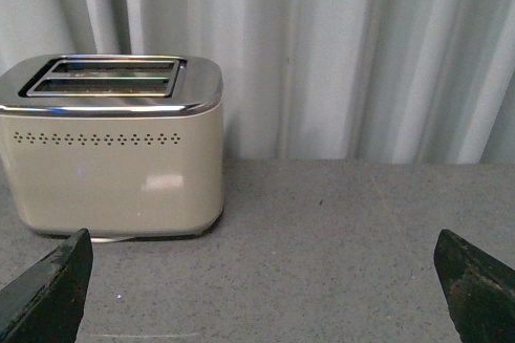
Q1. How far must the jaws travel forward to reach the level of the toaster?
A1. 28.7 cm

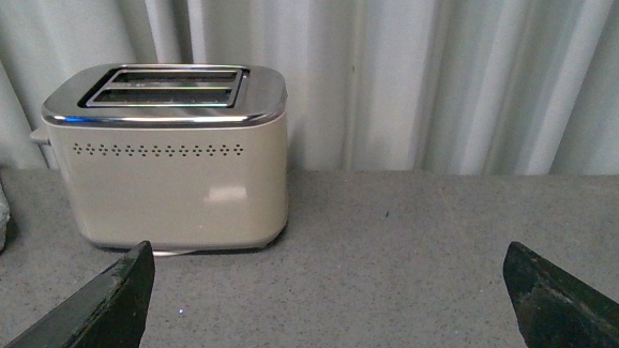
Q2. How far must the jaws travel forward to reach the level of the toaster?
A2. 28.7 cm

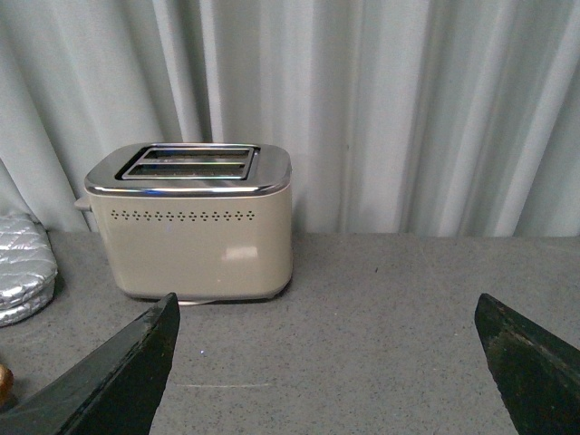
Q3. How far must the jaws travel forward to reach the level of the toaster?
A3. 28.7 cm

